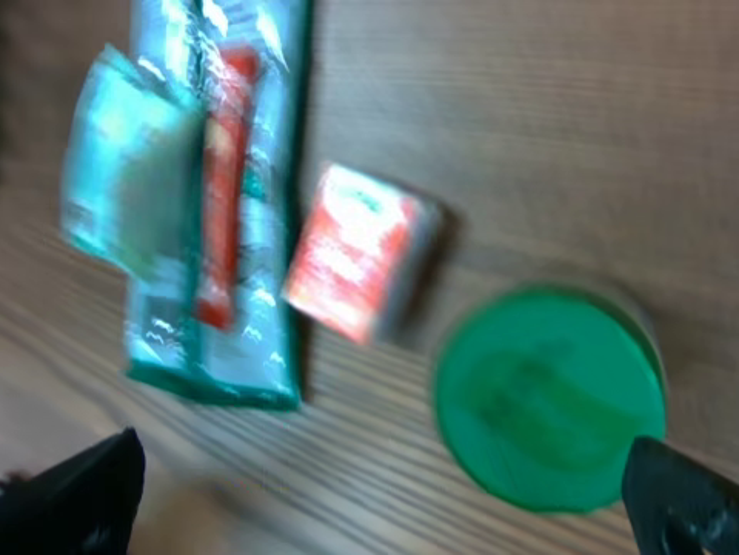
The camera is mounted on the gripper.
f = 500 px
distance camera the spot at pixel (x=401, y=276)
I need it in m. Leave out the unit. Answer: 0.230
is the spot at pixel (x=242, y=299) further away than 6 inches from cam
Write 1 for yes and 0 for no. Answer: 1
